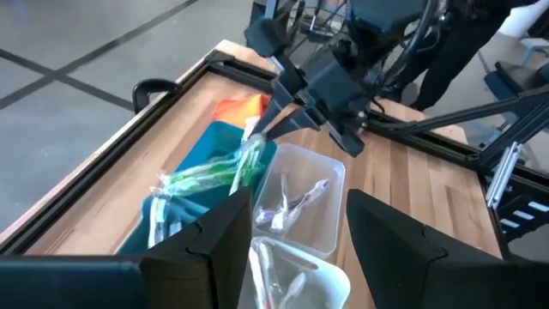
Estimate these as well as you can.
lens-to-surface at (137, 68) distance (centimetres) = 206.4
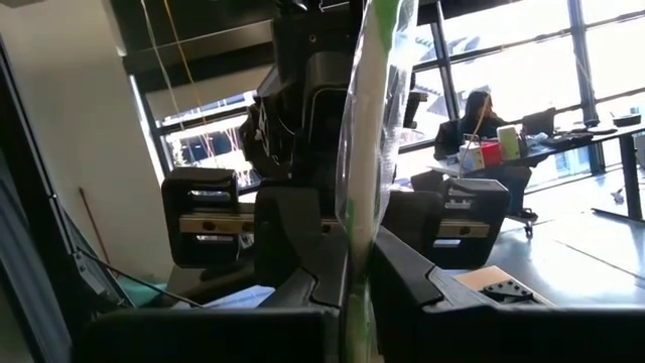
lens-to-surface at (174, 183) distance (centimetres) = 15.7
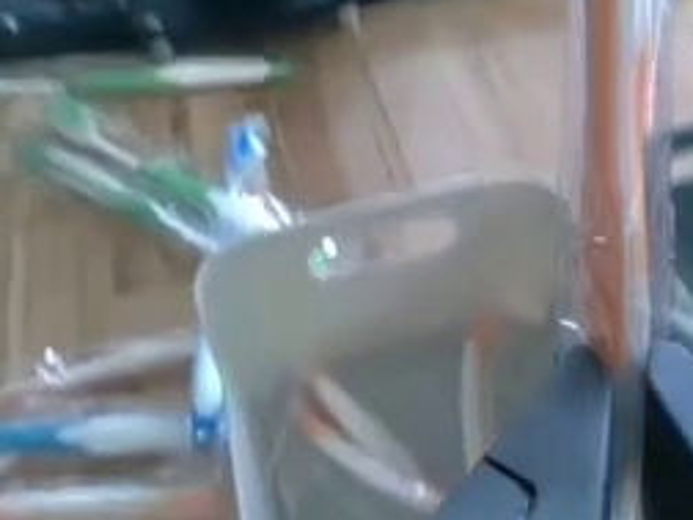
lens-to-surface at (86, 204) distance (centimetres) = 46.6
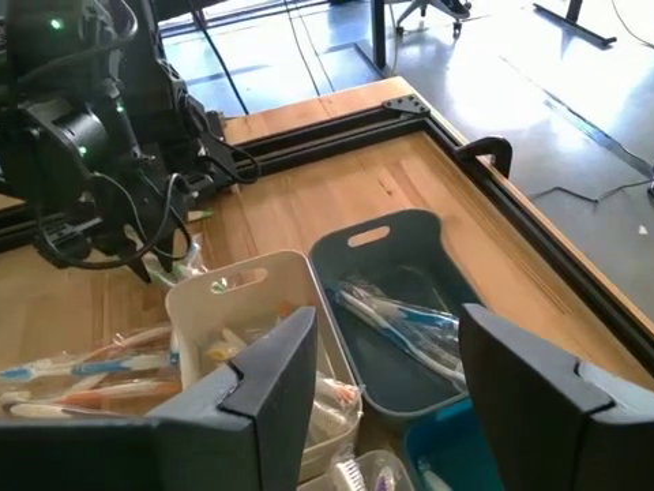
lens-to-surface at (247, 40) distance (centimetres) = 304.3
